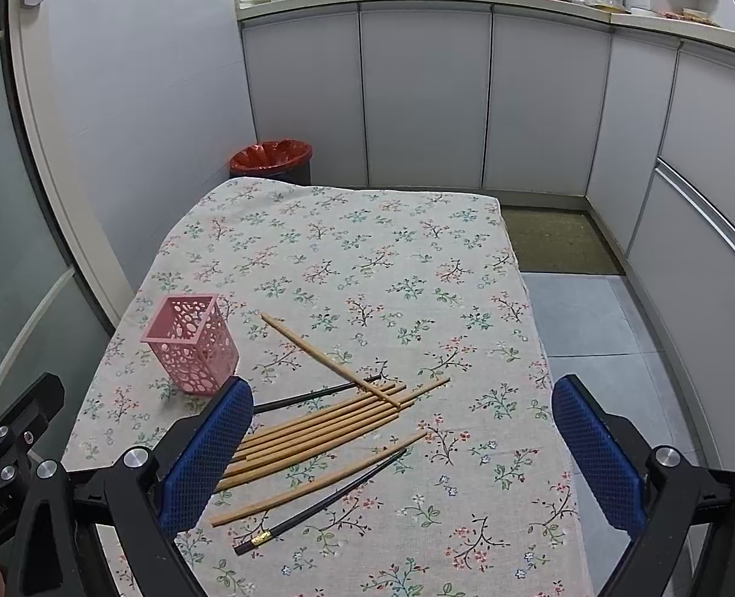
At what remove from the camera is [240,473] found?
333mm

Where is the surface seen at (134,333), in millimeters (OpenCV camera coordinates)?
(-361, 58, 486)

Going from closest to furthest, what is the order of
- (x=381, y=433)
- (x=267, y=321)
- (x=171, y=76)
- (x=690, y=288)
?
1. (x=381, y=433)
2. (x=267, y=321)
3. (x=690, y=288)
4. (x=171, y=76)

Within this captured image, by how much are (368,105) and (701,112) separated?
3.134ft

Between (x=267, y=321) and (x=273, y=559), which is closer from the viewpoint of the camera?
(x=273, y=559)

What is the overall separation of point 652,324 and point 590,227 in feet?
1.698

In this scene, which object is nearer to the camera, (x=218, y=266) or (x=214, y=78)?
(x=218, y=266)

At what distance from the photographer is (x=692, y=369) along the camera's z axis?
1.819 ft

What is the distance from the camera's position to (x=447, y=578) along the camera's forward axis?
24.0 cm

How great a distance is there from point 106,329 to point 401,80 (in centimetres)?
102.5

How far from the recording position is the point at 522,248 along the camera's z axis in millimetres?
1080

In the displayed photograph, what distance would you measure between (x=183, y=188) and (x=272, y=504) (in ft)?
2.669

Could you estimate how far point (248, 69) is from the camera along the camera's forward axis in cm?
101.9

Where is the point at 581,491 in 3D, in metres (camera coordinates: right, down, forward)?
(0.388, 0.372, 0.539)

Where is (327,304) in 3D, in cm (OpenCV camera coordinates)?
(-5.6, 0.8, 51.2)

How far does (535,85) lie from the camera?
92.3 cm

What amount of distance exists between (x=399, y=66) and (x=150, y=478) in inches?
46.25

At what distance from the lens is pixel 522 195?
1.200 meters

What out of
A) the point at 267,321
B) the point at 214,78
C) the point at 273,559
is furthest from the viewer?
the point at 214,78

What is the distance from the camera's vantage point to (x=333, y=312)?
500 mm

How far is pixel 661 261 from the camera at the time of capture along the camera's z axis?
692 millimetres

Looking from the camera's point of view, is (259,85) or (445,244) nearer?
(445,244)

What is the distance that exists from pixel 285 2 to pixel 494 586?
134.7 cm
